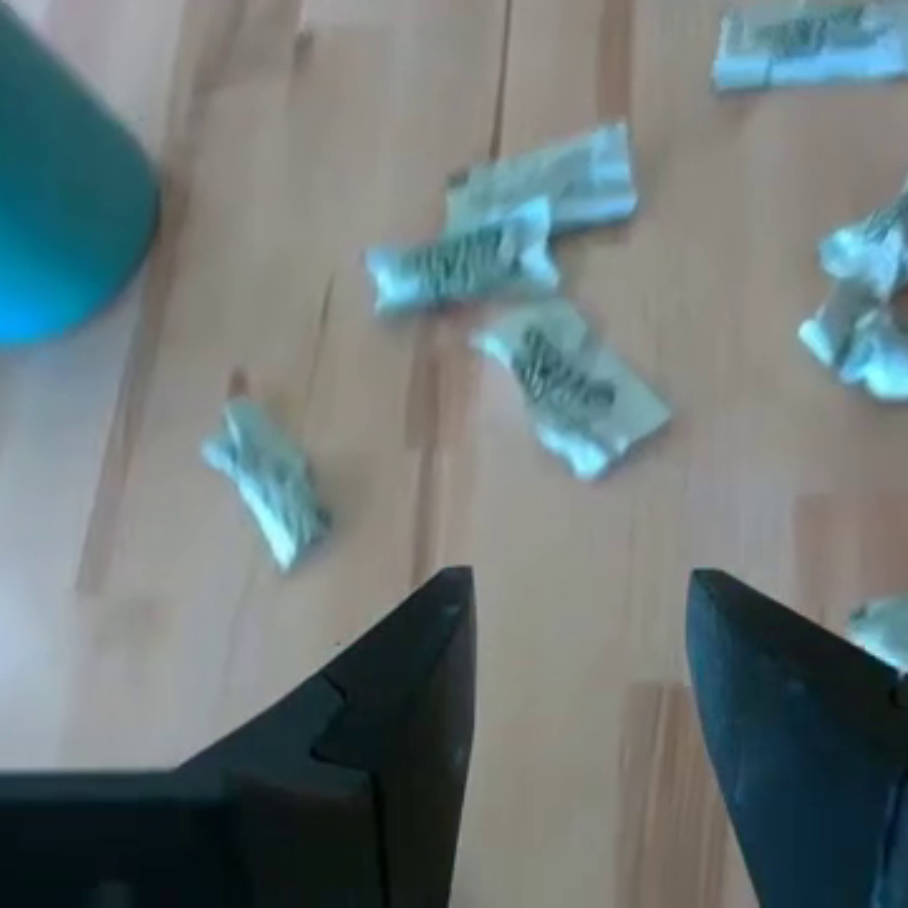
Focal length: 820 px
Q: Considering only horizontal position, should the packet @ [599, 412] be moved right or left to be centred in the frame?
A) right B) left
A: B
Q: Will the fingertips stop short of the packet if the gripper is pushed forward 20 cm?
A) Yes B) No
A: B
